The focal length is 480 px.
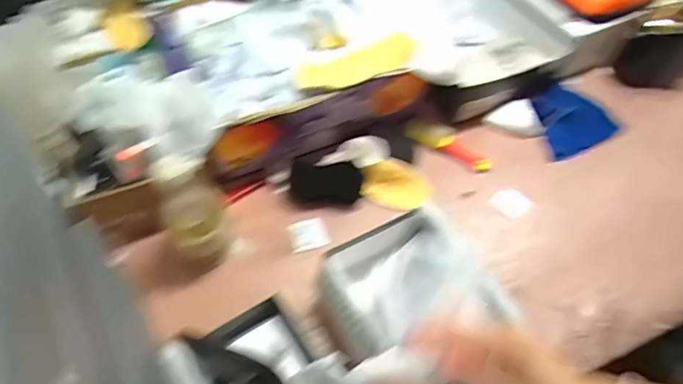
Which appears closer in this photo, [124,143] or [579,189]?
[124,143]

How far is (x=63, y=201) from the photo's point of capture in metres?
0.63

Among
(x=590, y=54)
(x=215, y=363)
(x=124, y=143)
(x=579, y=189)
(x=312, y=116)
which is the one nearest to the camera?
(x=215, y=363)

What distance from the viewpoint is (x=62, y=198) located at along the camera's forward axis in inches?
24.60

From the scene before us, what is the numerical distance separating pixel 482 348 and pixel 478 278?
250 mm

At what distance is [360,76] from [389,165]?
6.28 inches

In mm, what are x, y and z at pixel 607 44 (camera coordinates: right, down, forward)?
(504, -281, 931)

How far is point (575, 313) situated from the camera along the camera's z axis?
69.7 centimetres

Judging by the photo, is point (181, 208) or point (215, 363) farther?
point (181, 208)

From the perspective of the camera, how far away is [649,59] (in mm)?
943

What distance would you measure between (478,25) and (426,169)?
0.41m

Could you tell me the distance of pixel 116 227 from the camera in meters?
0.70

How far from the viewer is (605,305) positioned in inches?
27.73

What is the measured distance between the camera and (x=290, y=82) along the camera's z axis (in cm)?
70.7

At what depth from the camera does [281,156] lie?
0.78m

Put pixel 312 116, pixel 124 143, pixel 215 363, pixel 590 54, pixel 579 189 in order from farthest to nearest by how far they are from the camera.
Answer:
pixel 590 54 → pixel 579 189 → pixel 312 116 → pixel 124 143 → pixel 215 363

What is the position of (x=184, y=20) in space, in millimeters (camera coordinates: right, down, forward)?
(-273, -297, 827)

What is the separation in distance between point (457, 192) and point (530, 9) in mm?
414

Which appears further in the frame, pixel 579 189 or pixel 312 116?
pixel 579 189

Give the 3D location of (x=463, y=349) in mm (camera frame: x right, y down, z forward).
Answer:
(91, 118, 369)

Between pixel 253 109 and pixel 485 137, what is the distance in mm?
420

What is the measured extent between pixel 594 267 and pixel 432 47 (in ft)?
1.90

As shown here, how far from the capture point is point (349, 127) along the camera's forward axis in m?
0.80
